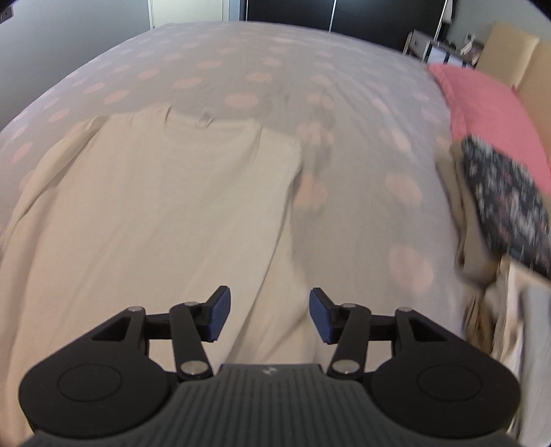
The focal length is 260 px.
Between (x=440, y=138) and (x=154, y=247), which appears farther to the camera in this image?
(x=440, y=138)

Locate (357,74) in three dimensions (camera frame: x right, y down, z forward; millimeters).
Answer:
(270, -516, 694)

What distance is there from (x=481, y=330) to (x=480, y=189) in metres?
0.21

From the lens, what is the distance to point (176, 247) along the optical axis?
293 mm

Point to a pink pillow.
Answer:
(489, 103)

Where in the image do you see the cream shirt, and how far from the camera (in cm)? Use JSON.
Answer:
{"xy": [155, 213], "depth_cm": 31.6}

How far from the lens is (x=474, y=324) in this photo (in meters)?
0.25

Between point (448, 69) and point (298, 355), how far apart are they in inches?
46.31

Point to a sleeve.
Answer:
(52, 151)

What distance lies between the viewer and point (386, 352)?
237 mm

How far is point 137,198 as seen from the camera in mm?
328

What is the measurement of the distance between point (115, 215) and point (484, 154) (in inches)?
23.57

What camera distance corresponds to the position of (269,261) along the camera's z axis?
0.965 feet

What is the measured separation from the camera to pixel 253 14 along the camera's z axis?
1.73 metres

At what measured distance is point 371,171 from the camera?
40.9 cm

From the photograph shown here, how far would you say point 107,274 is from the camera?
10.29 inches

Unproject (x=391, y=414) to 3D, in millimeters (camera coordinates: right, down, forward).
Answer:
(24, 37, 40)

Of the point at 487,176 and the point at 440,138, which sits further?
the point at 440,138

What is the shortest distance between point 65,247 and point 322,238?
13.69 inches
